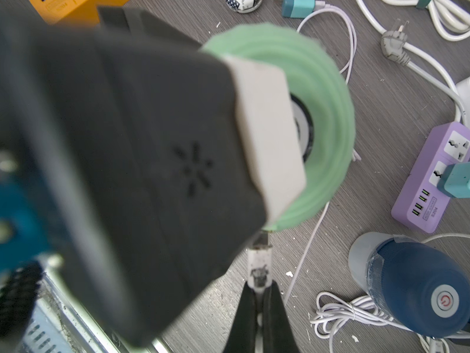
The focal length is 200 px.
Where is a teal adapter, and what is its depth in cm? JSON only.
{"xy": [459, 178], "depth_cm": 25.8}
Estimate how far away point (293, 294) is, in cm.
29.4
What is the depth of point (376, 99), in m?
0.316
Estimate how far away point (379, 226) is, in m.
0.308
